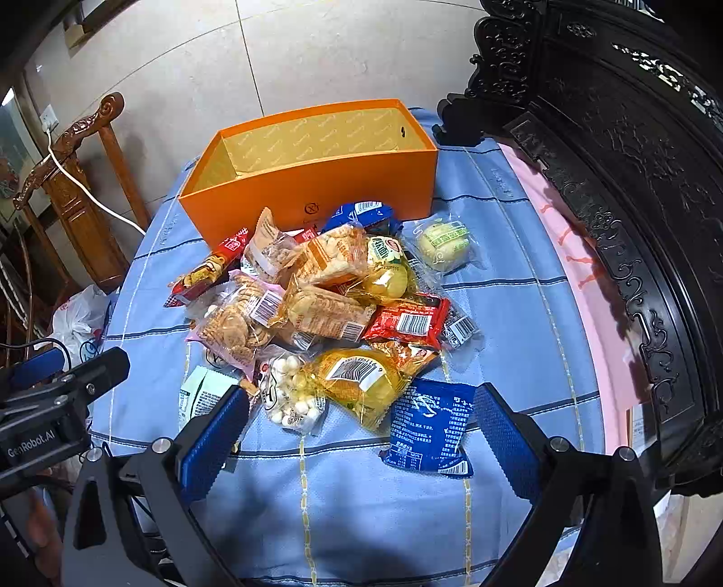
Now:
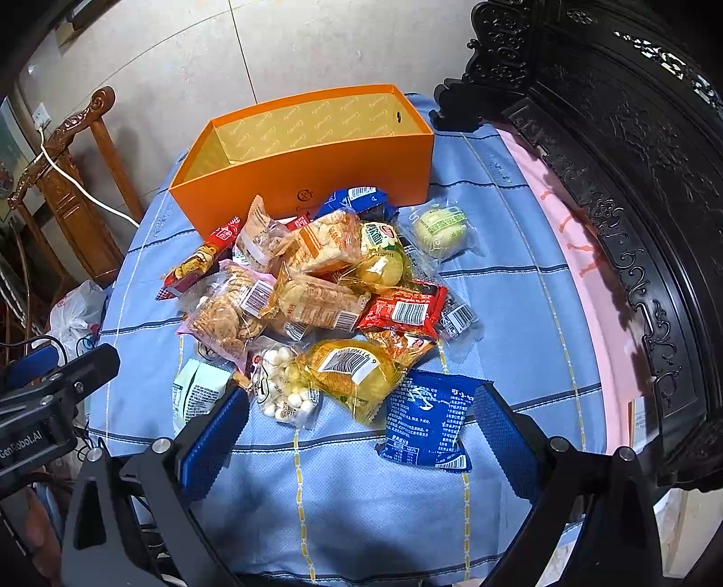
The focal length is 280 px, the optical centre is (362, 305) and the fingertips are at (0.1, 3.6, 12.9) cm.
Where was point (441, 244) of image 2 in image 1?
[444, 257]
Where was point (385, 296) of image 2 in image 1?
[390, 308]
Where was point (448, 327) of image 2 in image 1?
[450, 338]
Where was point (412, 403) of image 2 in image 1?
[416, 410]
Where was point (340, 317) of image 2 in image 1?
[346, 327]
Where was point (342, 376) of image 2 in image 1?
[350, 384]
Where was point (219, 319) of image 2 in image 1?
[229, 327]
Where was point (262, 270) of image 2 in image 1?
[270, 281]
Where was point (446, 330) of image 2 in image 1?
[448, 341]
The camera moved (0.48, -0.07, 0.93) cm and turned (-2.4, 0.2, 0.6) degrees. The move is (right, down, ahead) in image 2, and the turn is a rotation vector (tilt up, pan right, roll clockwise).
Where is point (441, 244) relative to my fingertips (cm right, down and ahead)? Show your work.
Same point in image 1: (444, 257)
Lens distortion: small
Corrected for the turn = (444, 257) rotated by (2.4, -0.2, -0.6) degrees = (443, 244)
Shift in x = 443 − 441 = 2 px, too small to triangulate
Depth ≈ 30.1 cm
Right of the camera ≈ 8.9 cm
Down from the camera ≈ -6.9 cm
From the fingertips = (right, down, depth) − fingertips = (8.9, -6.9, 30.1) − (0.1, 3.6, 12.9) = (8.8, -10.5, 17.2) cm
Between the fingers? no
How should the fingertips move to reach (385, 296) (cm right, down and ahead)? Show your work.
Same point in image 1: (390, 308)
Lens distortion: small
Corrected for the turn = (390, 308) rotated by (2.4, -0.2, -0.6) degrees = (389, 296)
Shift in x = 389 − 385 = 4 px, too small to triangulate
Depth ≈ 26.4 cm
Right of the camera = (x − centre x) × depth / focal length = (385 − 362) × 26.4 / 280 = 2.2 cm
Down from the camera = (y − centre y) × depth / focal length = (296 − 305) × 26.4 / 280 = -0.8 cm
From the fingertips = (right, down, depth) − fingertips = (2.2, -0.8, 26.4) − (0.1, 3.6, 12.9) = (2.1, -4.4, 13.5) cm
Between the fingers? no
